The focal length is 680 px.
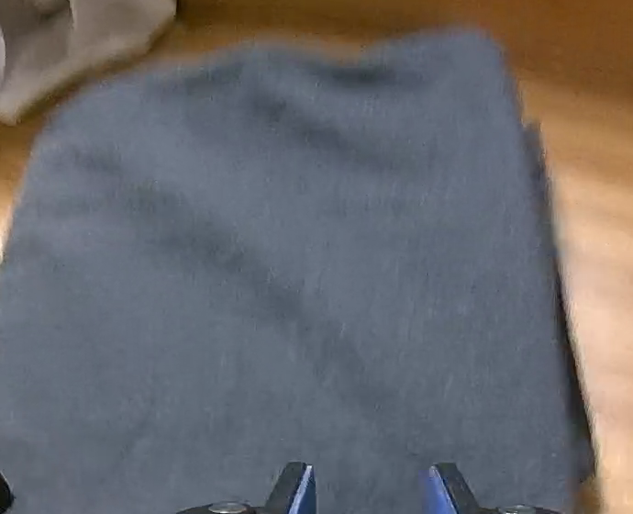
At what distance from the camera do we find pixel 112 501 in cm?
20.0

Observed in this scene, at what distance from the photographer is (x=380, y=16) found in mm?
410

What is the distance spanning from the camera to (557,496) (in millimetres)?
156

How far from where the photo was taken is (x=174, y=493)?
19.3 cm
